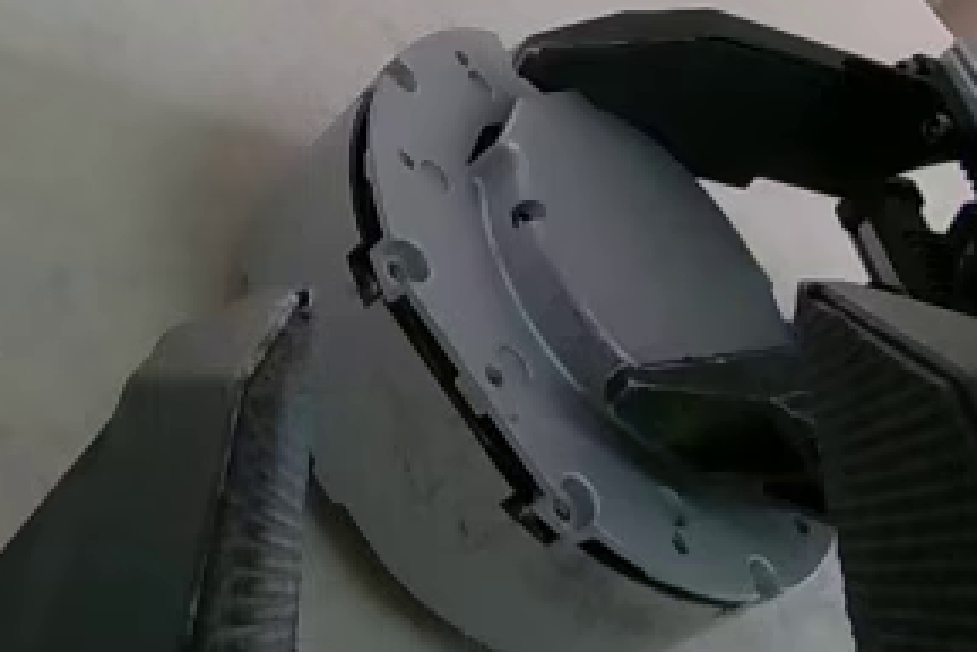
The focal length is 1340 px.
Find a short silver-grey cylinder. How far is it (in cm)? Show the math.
Position in the image: (496, 249)
Endpoints: (341, 117), (726, 609)
Apparent span = √((726 − 341)² + (609 − 117)²) = 625 px
Real span ≈ 8.4 cm
Depth = focal length × real span ÷ apparent span = 1340 × 8.4 ÷ 625 = 18.0 cm
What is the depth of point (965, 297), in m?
0.205
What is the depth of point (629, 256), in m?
0.199
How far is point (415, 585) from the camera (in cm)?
18.0
